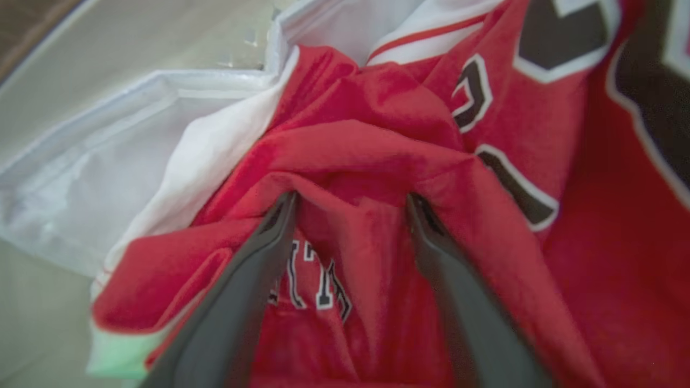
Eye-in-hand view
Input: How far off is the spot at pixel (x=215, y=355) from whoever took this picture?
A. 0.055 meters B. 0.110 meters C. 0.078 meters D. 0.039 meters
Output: A
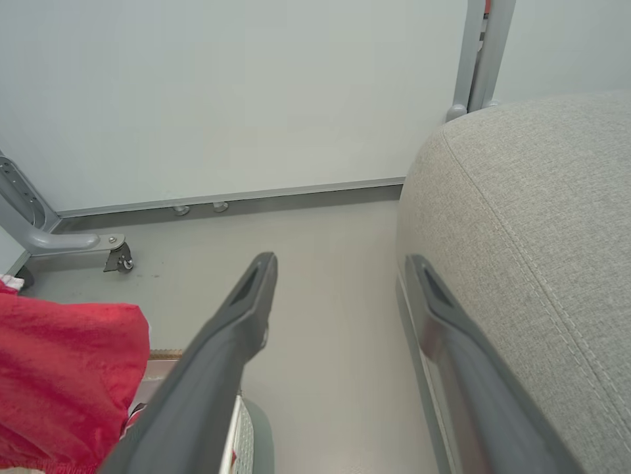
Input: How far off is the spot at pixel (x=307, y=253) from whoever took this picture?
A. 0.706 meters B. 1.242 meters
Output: A
